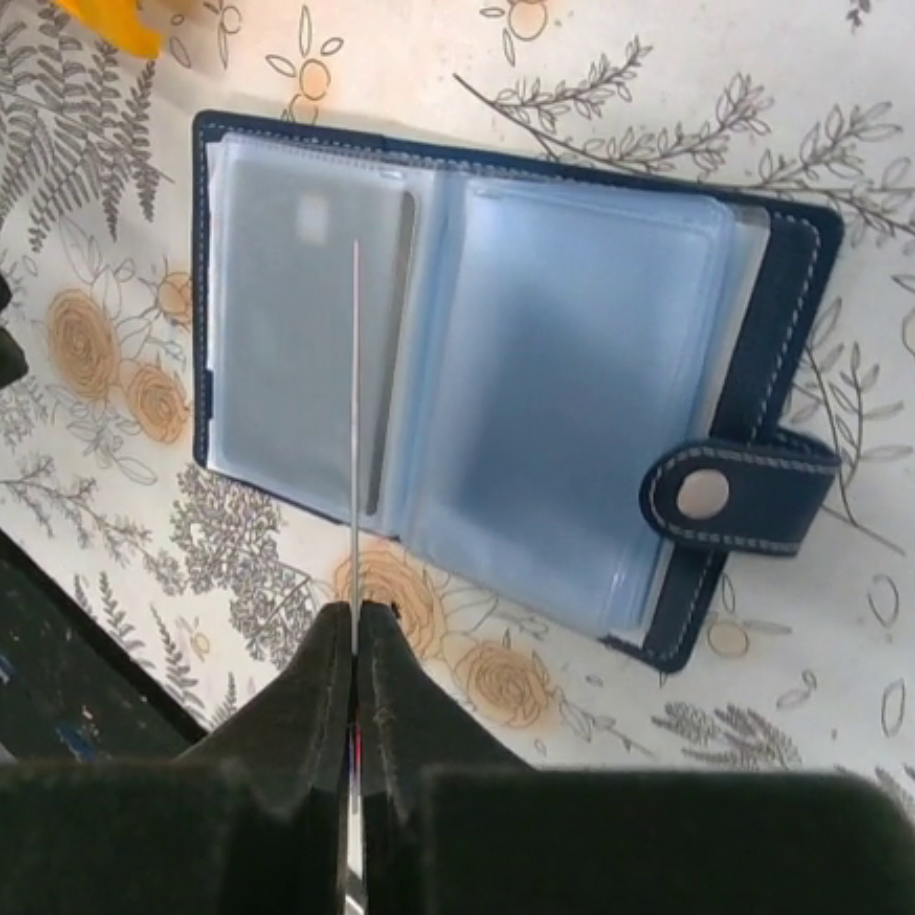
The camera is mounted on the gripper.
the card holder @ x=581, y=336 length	17 centimeters
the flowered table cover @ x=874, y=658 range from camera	17 centimeters
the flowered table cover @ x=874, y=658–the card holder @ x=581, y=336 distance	9 centimeters
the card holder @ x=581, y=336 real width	10 centimeters
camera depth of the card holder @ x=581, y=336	17 centimeters
